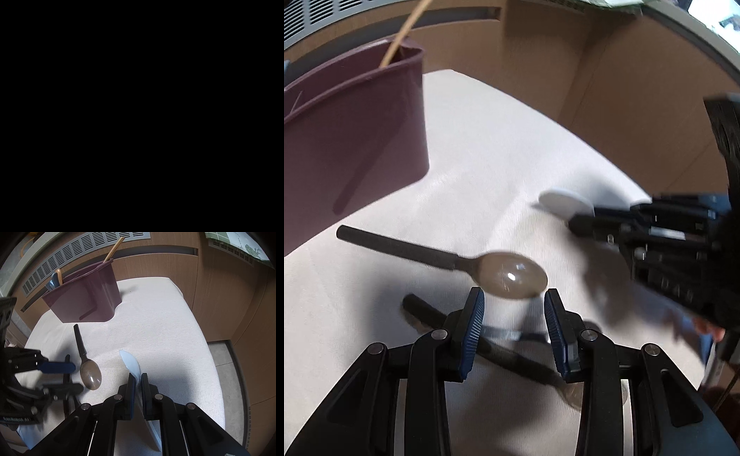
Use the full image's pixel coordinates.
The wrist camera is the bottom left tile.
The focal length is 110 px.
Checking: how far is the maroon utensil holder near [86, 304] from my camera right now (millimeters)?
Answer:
162 millimeters
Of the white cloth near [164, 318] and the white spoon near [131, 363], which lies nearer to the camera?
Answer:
The white spoon
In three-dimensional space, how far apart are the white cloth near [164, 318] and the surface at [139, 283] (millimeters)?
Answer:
171 millimeters
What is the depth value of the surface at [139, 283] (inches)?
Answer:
10.7 inches
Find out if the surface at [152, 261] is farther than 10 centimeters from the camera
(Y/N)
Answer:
Y
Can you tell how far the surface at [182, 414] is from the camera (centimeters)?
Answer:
6.3 centimeters
